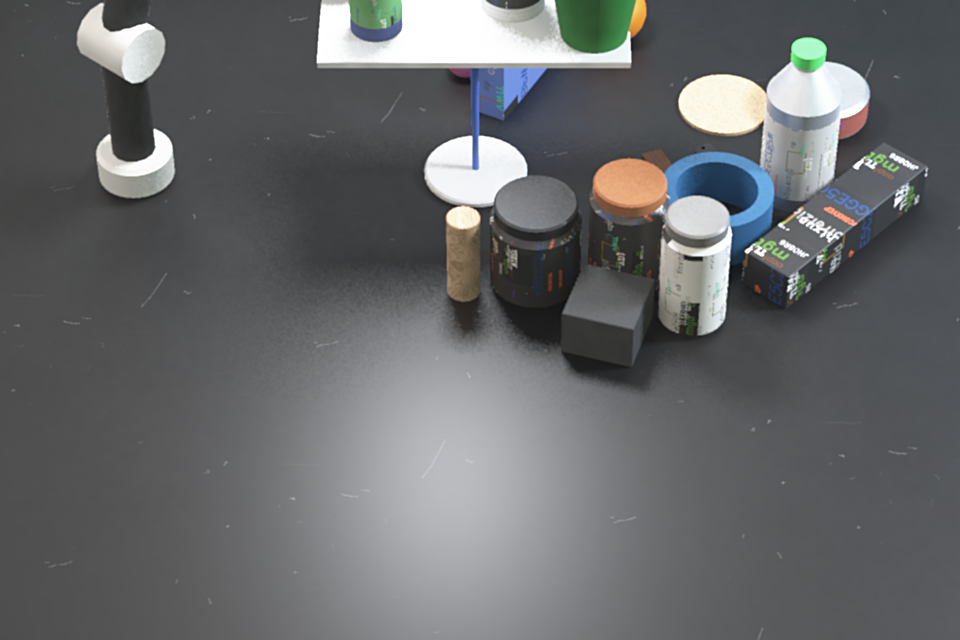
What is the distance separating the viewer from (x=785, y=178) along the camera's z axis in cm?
254.3

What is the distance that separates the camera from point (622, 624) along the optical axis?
221.6cm

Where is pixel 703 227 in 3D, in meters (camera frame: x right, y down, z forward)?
(0.192, -0.080, 2.374)

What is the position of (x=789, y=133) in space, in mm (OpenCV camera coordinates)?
(281, -169, 2505)

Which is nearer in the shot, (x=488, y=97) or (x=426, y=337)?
(x=426, y=337)

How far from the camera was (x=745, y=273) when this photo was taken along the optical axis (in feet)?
8.167

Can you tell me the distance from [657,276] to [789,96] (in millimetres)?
204

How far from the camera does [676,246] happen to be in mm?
2382

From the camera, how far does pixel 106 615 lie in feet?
7.301

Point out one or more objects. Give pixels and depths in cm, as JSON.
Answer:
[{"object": "bottle", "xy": [801, 127], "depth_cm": 249.6}, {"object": "box", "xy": [833, 225], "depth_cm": 249.6}]

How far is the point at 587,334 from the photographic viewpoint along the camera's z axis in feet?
7.918

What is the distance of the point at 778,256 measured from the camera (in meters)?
2.467

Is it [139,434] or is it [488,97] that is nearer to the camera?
[139,434]

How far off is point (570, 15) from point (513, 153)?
0.804ft

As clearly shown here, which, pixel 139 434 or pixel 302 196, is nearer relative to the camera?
pixel 139 434

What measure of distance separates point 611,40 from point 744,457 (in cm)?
38.6

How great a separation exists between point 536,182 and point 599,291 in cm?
11.6

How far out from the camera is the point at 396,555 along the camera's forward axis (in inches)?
89.35
